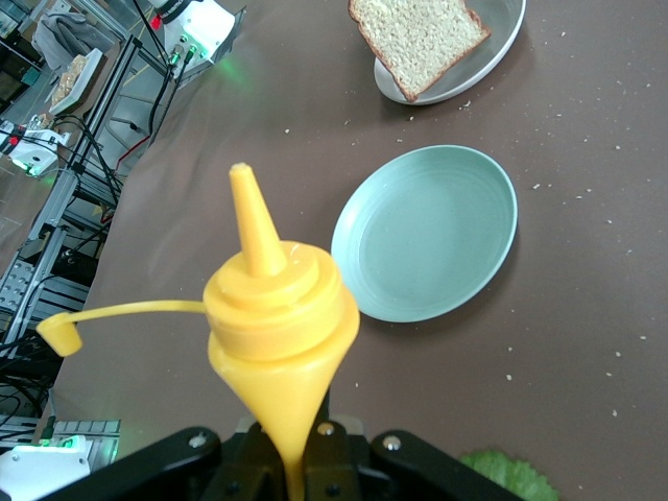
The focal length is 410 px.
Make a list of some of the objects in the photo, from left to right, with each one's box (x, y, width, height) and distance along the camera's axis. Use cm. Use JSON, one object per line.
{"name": "light teal plate", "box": [332, 145, 186, 178], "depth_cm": 42.1}
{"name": "bread slice", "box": [349, 0, 143, 102], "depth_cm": 50.2}
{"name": "gray plate", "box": [374, 0, 152, 105], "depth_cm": 48.6}
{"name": "green lettuce leaf", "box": [460, 451, 98, 50], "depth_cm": 28.4}

